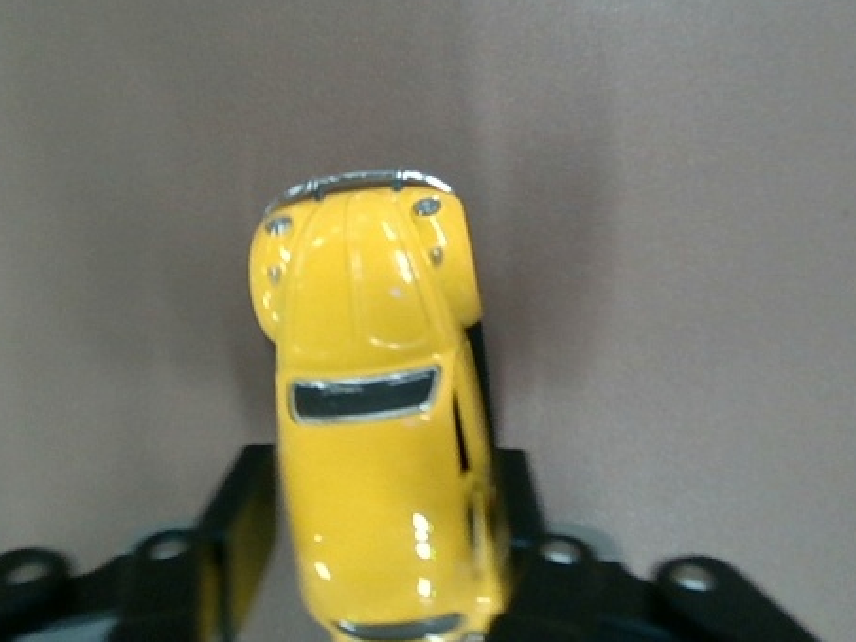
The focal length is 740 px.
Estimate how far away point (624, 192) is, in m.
0.161
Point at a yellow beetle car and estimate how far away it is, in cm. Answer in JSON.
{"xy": [383, 408], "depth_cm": 12.9}
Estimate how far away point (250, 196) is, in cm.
16.6
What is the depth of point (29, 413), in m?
0.174
